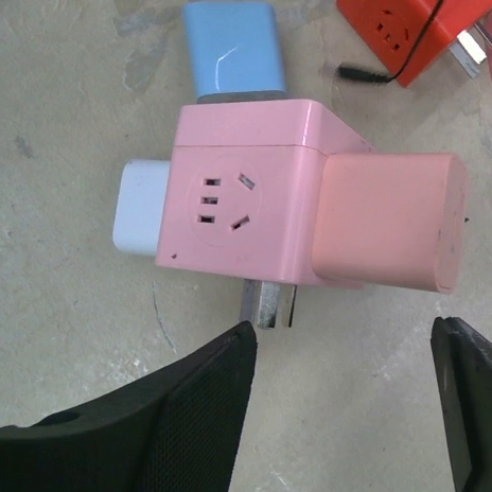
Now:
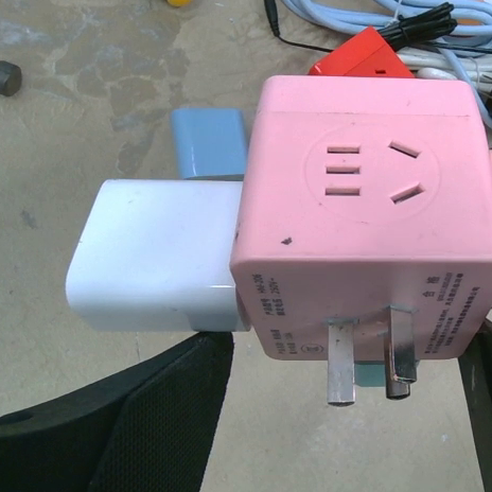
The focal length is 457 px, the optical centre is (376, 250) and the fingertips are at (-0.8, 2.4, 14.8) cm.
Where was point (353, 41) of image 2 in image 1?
out of view
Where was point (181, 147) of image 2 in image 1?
[196, 56]
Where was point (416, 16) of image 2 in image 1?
out of view
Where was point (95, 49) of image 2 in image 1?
out of view
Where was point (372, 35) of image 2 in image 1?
out of view
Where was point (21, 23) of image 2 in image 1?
out of view
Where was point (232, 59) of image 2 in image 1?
out of view
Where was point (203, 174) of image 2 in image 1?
[225, 91]
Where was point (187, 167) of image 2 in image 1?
[204, 82]
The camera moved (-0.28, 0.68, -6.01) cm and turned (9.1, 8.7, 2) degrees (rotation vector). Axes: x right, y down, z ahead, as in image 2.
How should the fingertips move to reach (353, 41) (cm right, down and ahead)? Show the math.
Match in image 1: out of view, so can't triangulate
Depth by eye ≈ 28.0 cm
Right of the camera = (x - centre x) × depth / focal length = (353 - 376) × 28.0 / 457 = -1.4 cm
Down from the camera = (y - centre y) × depth / focal length = (41 - 250) × 28.0 / 457 = -12.8 cm
Offset = (right, down, depth) - fingertips = (-1.4, -12.8, 28.0) - (-0.8, 2.4, 14.8) = (-0.6, -15.2, 13.2) cm
Would the fingertips close on that exact spot? no
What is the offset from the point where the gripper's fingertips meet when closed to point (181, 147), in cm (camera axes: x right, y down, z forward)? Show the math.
Match in image 1: (196, 56)
Lens distortion: small
Without the rotation = (196, 56) rotated by (-9.1, -8.7, -2) degrees = (117, 134)
Disparity in x = 117 - 181 = -64 px
Pixels from centre = 117 - 376 = -259 px
Depth = (focal length × move right - pixels from centre × move ahead) / disparity = (457 × (-0.28) - (-259) × (-6.01)) / (-64) = (-127.96 - 1556.59) / (-64) = -1684.55 / (-64) = 26.3 cm
Right of the camera = (x - centre x) × depth / focal length = (181 - 376) × 26.3 / 457 = -11.2 cm
Down from the camera = (y - centre y) × depth / focal length = (147 - 250) × 26.3 / 457 = -5.9 cm
Offset = (right, down, depth) - fingertips = (-11.2, -5.9, 26.3) - (-0.8, 2.4, 14.8) = (-10.4, -8.3, 11.5) cm
Would the fingertips close on that exact spot? no
